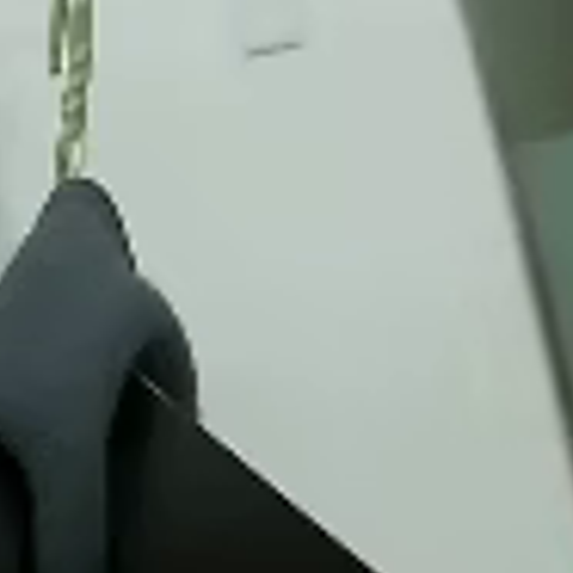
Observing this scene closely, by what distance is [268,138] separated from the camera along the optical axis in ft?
3.652

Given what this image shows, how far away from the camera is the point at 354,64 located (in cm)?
115.4

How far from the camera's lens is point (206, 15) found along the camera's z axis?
42.84 inches

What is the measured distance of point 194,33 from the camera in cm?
108.2

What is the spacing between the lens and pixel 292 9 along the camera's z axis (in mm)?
1125

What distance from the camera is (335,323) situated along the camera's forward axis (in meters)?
1.150

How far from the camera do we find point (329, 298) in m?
1.144

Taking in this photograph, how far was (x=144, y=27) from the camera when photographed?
1.061 m
